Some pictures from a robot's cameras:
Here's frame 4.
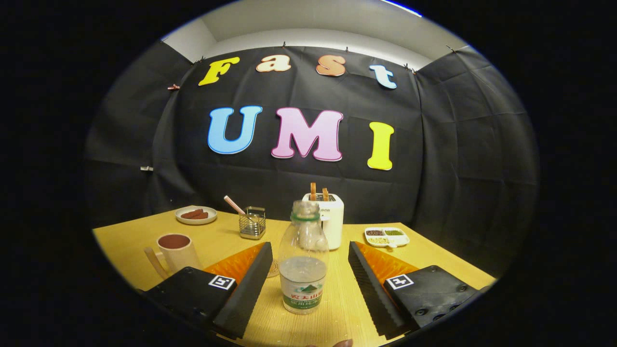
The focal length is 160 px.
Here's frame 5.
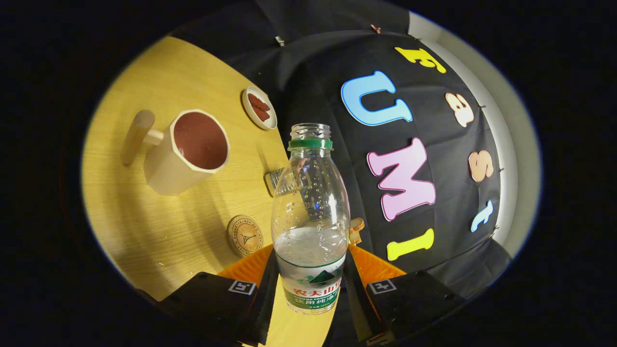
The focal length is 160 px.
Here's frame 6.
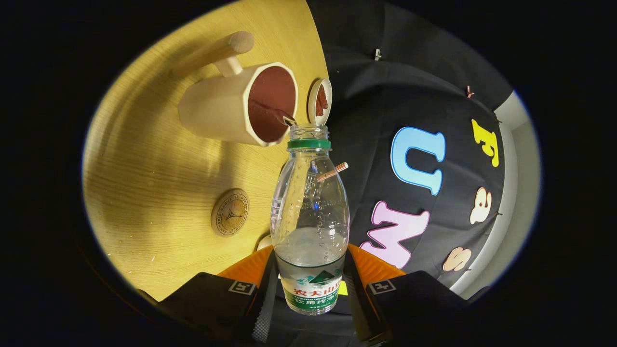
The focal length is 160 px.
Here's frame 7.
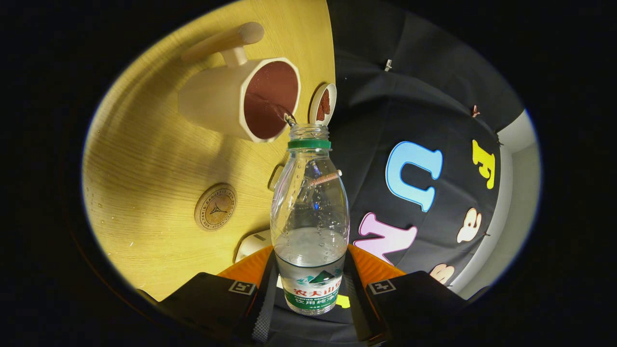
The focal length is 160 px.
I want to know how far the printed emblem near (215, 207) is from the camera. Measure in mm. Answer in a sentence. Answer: Relative to the camera, the printed emblem near (215, 207) sits at a depth of 214 mm.
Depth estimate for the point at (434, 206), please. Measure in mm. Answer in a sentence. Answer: The point at (434, 206) appears at a camera distance of 575 mm.
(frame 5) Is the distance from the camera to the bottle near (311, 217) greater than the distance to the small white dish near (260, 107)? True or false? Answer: false
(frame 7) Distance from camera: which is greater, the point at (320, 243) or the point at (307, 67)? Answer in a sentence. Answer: As for the point at (320, 243) and the point at (307, 67), the farther away is the point at (307, 67).
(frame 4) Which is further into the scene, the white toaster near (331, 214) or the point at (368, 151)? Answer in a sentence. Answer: Seen from the camera, of the white toaster near (331, 214) and the point at (368, 151) the further one is the point at (368, 151).
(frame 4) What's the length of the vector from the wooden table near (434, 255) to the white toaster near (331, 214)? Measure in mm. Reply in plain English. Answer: Straight-line distance, the wooden table near (434, 255) to the white toaster near (331, 214): 354 mm.
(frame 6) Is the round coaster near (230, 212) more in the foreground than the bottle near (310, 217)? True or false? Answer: false
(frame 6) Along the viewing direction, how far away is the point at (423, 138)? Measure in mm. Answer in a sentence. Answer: In camera coordinates, the point at (423, 138) has a depth of 590 mm.
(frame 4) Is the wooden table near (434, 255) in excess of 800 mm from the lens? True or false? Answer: false
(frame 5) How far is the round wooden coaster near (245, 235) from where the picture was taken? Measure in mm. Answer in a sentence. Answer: The estimated depth of the round wooden coaster near (245, 235) from the camera is 244 mm.
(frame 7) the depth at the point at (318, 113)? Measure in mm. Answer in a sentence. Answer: The z-distance from the camera to the point at (318, 113) is 462 mm.
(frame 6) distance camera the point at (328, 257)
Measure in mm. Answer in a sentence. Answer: Measured from the camera, the point at (328, 257) is 95 mm away.
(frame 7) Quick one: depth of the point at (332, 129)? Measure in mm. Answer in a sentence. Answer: Relative to the camera, the point at (332, 129) sits at a depth of 696 mm.
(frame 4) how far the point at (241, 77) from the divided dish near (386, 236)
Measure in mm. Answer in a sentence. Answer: Taking depth into account, the point at (241, 77) and the divided dish near (386, 236) are 1246 mm apart.
